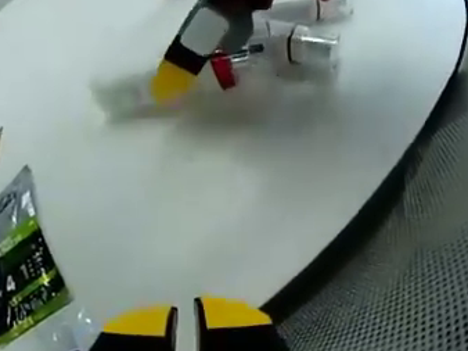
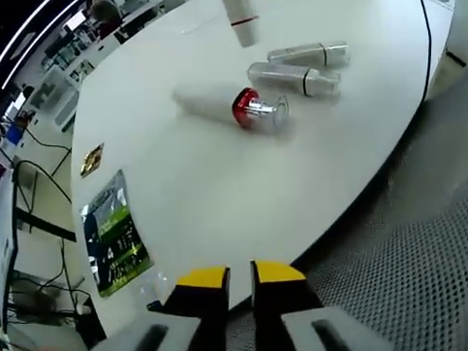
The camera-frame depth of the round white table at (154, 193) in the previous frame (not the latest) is 21.5 cm.
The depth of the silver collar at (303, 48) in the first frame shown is 23.8 cm.
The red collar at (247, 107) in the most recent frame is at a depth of 21.5 cm.
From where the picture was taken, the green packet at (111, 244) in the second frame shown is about 22.9 cm away.
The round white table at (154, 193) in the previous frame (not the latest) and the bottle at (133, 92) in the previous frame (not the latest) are 11.6 cm apart.
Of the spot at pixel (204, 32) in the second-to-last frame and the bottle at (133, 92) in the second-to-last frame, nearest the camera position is the spot at pixel (204, 32) in the second-to-last frame.
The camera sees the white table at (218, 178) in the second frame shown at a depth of 22.1 cm.
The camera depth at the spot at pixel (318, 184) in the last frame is 18.2 cm.
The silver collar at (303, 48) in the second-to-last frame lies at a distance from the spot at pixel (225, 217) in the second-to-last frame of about 16.2 cm.
